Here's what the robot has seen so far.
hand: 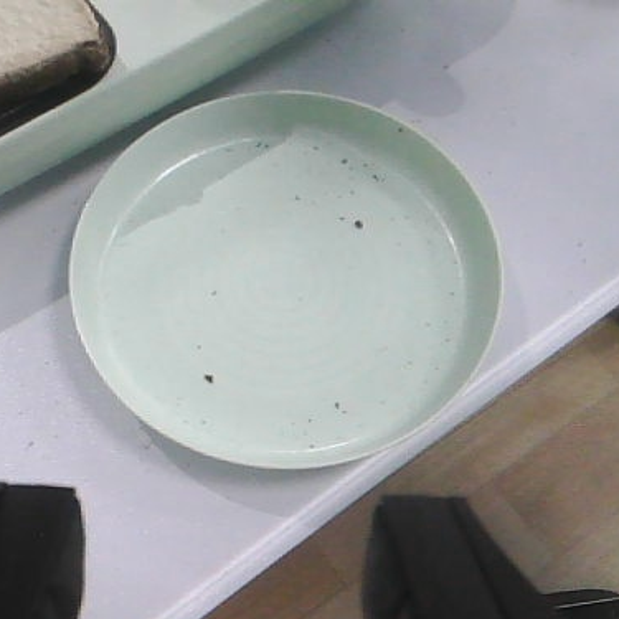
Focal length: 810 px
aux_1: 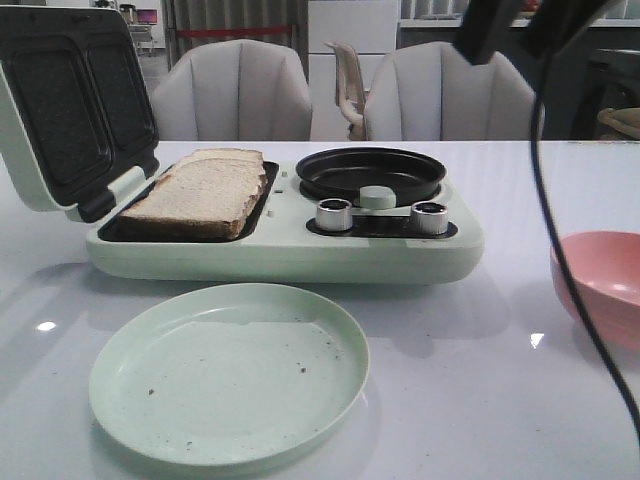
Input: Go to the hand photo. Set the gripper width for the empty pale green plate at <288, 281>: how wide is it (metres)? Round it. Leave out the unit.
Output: 0.18
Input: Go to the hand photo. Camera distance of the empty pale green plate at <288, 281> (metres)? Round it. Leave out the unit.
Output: 0.36
